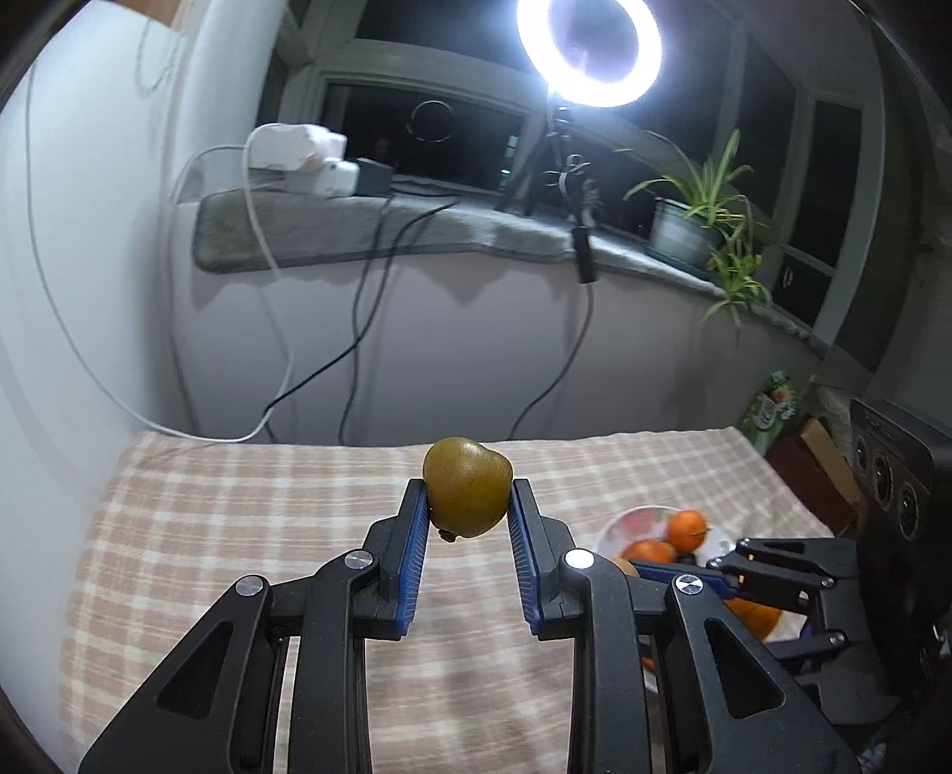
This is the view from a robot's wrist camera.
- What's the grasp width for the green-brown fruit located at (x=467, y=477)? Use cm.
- I'd estimate 2.7 centimeters.
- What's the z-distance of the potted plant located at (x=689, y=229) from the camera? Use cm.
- Depth: 49.6 centimeters.
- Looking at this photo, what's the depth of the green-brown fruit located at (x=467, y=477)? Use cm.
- Close to 10.8 centimeters.
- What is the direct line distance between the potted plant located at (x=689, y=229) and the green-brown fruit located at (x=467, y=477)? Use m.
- Somewhere around 0.626 meters.
